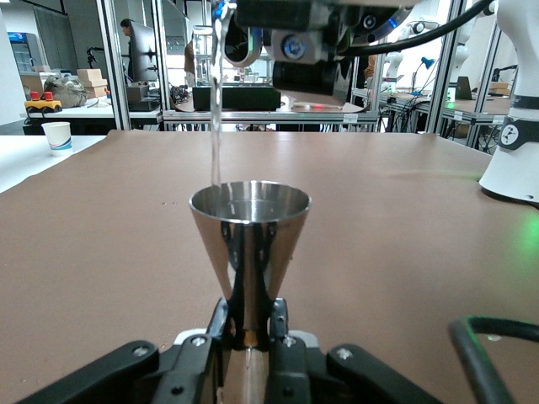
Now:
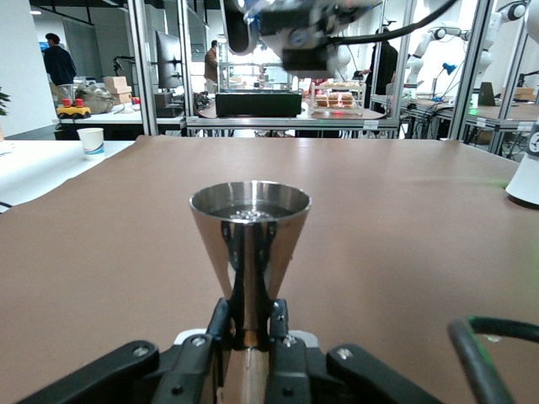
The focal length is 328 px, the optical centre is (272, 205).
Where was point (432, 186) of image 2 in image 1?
[408, 179]
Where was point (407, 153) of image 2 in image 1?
[385, 147]
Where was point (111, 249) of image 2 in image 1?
[72, 250]
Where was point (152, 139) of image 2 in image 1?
[124, 133]
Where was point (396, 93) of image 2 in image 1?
[375, 87]
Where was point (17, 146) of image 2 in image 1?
out of view
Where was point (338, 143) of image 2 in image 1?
[317, 137]
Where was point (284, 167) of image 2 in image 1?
[260, 161]
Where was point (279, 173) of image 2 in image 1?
[257, 168]
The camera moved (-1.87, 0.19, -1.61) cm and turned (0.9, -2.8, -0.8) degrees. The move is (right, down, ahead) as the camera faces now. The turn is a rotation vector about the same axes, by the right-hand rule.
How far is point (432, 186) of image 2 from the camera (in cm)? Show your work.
Match in image 1: (408, 179)
Lens distortion: small
With the camera's turn undone = (408, 179) rotated by (-0.9, 2.8, 0.8) degrees = (427, 186)
Shift in x = 427 - 432 = -5 px, too small to triangulate
Depth by eye: about 72.9 cm
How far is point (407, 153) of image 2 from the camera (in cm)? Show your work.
Match in image 1: (385, 147)
Lens distortion: small
With the camera's turn undone = (385, 147) rotated by (-0.9, 2.8, 0.8) degrees = (404, 153)
Shift in x = 404 - 407 = -3 px, too small to triangulate
Depth by eye: about 103.2 cm
